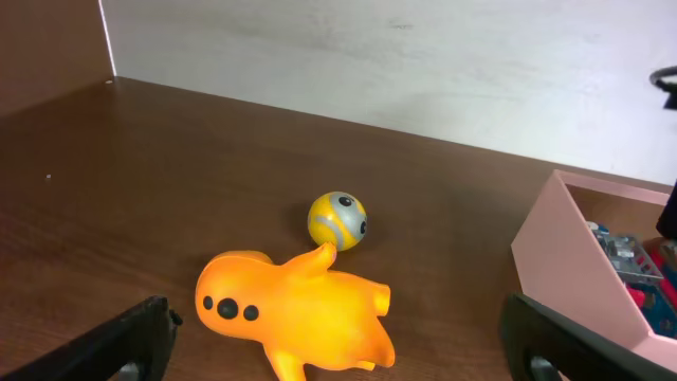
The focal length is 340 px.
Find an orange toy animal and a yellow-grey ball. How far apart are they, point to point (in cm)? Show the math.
Orange toy animal: pixel (297, 311), depth ≈ 21.4 cm
Yellow-grey ball: pixel (337, 220), depth ≈ 30.6 cm
Difference in the image plane ≈ 5.5 cm
Depth difference = 30.6 - 21.4 = 9.2 cm
Straight-line distance = √(difference in the image plane² + depth difference²) = √(5.5² + 9.2²) = 10.7 cm
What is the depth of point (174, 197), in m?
0.380
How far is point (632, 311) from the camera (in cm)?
18.9
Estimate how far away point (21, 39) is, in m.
0.484
